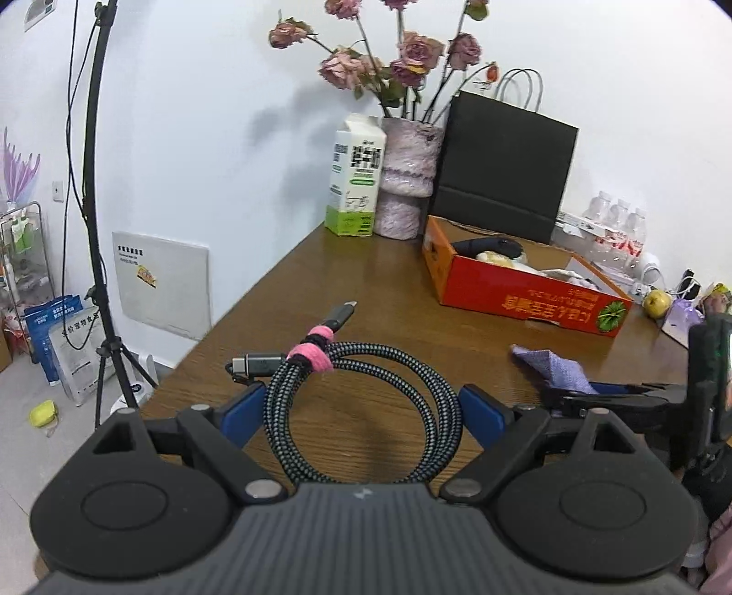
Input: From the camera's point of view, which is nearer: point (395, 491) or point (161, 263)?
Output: point (395, 491)
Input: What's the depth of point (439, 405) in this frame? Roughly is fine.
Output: 15 cm
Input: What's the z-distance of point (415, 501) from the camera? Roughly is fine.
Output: 6 cm
